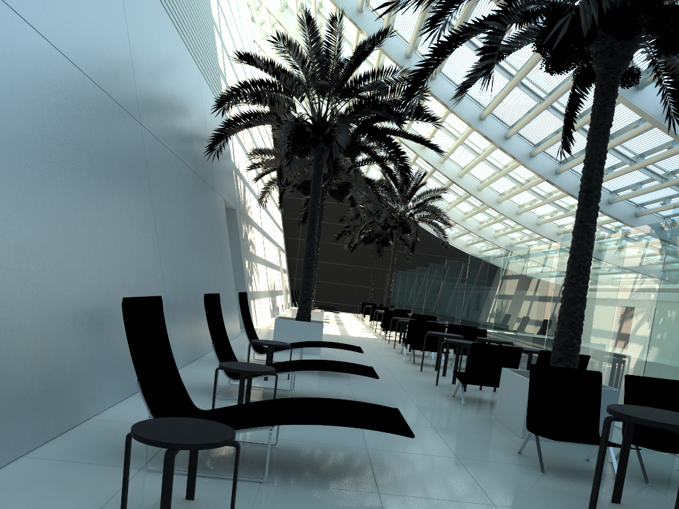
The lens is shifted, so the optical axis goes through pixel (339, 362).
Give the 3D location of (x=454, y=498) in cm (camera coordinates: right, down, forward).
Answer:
(81, 97, 409)

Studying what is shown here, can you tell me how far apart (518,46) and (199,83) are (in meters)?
7.29

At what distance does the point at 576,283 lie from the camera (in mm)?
6574

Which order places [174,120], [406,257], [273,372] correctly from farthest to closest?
[406,257] → [174,120] → [273,372]

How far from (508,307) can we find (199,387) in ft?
23.5

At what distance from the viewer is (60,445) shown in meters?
4.26

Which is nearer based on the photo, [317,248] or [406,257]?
[317,248]

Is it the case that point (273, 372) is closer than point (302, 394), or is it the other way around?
point (273, 372)

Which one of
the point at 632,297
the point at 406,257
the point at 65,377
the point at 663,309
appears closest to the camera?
the point at 65,377

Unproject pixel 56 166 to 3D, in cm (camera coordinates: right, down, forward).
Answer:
(-241, -166, 492)

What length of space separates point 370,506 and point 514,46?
6647 mm

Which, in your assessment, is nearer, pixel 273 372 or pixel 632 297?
pixel 273 372

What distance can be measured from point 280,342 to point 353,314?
27.1 metres

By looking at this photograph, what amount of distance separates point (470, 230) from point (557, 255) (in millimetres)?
20566

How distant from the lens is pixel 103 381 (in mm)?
5428

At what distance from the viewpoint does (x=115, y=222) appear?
20.4 ft

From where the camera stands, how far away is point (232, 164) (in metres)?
15.9

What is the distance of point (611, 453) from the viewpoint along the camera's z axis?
17.1ft

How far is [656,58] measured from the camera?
24.5 feet

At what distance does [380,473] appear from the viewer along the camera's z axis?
14.7 feet

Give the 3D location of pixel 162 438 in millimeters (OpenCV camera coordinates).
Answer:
(-905, 390, 2951)

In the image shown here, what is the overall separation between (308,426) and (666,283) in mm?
4055

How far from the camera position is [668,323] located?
243 inches
